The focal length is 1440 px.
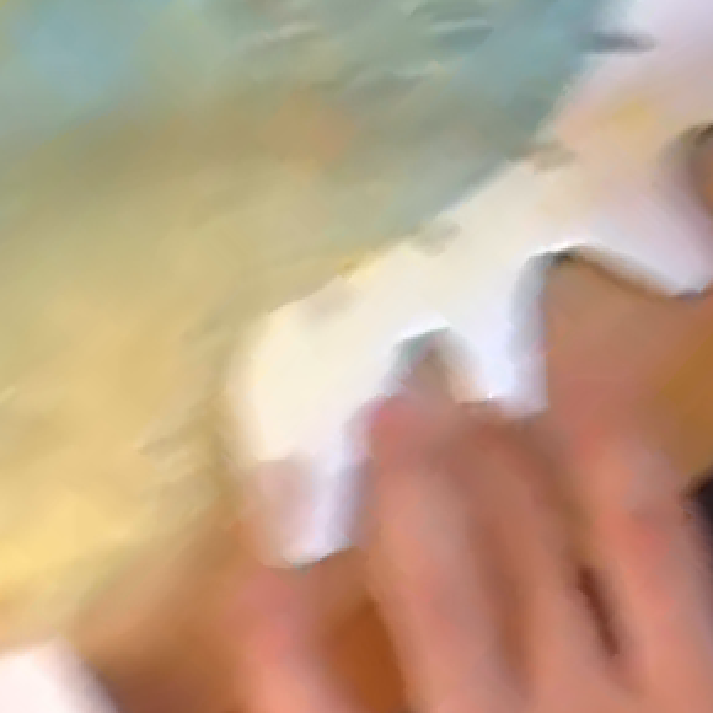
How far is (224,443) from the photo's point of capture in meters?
0.332

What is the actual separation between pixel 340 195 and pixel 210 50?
2.01 inches

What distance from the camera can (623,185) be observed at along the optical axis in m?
0.360

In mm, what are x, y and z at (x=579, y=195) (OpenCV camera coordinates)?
(54, -39, 360)

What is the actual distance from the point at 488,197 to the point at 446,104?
0.095 feet

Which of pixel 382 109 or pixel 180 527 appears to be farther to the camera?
pixel 382 109

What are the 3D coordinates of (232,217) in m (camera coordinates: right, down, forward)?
(-0.030, -0.034, 0.356)

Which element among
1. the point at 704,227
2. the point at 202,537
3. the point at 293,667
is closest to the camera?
the point at 293,667

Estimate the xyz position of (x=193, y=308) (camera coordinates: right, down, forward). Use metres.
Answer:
(-0.039, -0.011, 0.346)

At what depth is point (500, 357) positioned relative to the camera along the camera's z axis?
0.345 meters

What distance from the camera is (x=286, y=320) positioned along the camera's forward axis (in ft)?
1.136

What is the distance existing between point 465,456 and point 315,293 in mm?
67

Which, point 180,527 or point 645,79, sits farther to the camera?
point 645,79

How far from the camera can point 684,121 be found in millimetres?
368

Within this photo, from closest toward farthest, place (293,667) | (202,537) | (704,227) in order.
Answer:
(293,667), (202,537), (704,227)

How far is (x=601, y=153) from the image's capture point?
14.33 inches

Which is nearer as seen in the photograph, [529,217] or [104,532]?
[104,532]

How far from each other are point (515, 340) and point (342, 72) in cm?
8.5

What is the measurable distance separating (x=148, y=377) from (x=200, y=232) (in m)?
0.039

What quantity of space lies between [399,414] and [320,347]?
1.64 inches

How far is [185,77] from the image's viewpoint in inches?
14.43

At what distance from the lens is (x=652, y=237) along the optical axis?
356 mm

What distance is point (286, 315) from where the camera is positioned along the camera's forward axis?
1.138ft
